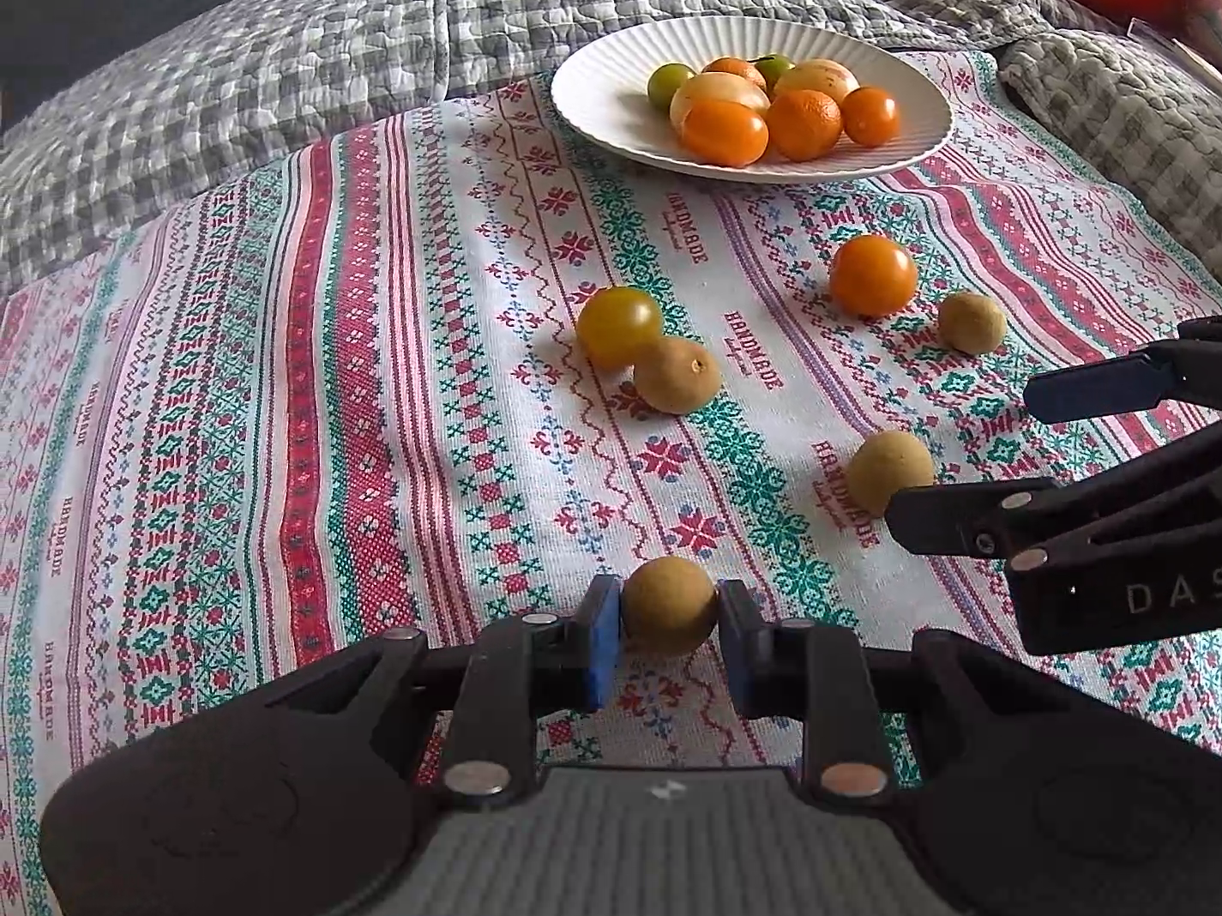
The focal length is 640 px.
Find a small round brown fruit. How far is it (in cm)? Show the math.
Location: (670, 618)
Endpoints: (670, 556), (670, 654)
Span in the image = 654 - 556 = 98 px
True span ≈ 2.3 cm
Depth = focal length × true span / span in the image = 640 × 2.3 / 98 = 15.0 cm
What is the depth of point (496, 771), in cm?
6.2
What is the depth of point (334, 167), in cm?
31.3
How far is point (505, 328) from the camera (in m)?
0.23
